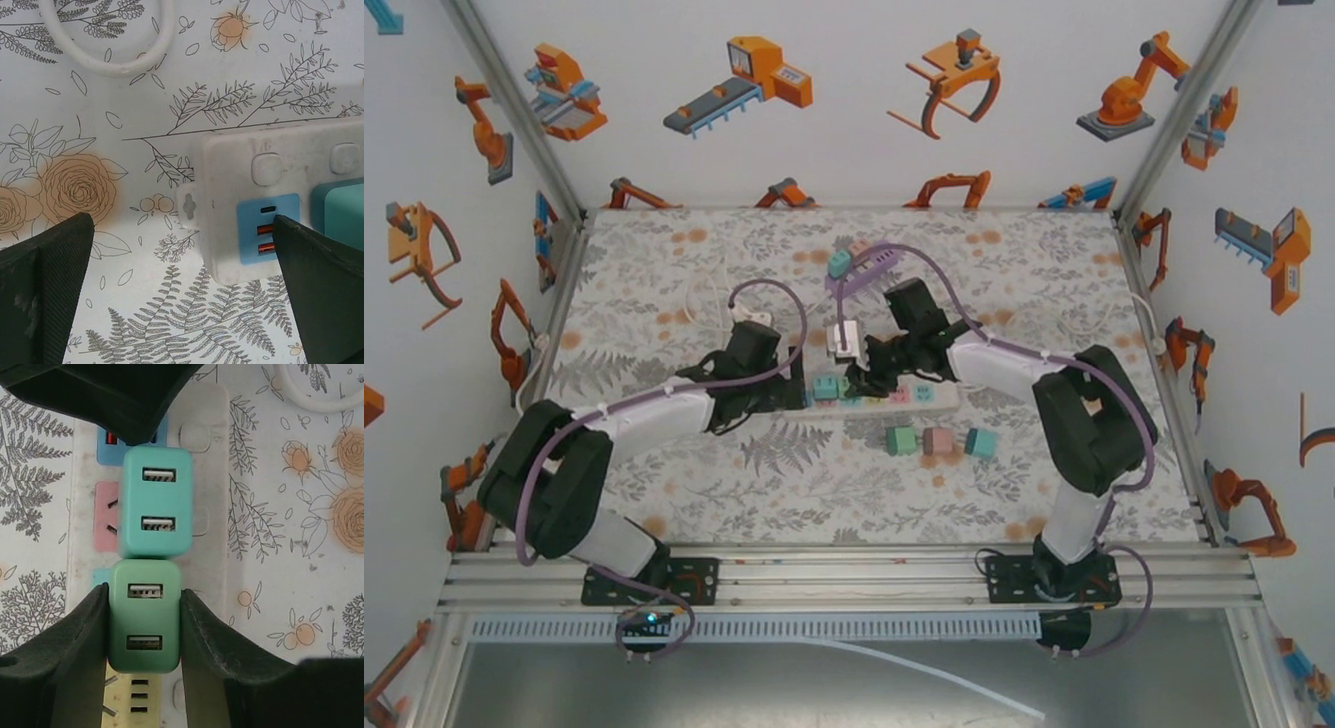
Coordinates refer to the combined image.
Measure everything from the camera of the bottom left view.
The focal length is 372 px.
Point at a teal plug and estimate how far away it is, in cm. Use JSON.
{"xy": [156, 503], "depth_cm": 13.3}
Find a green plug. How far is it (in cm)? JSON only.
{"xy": [144, 616], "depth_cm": 12.9}
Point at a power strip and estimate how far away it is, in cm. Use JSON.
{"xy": [213, 578], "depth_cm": 18.1}
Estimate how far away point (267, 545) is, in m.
0.217
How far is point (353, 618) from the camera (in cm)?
22.0
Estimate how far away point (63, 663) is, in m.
0.074
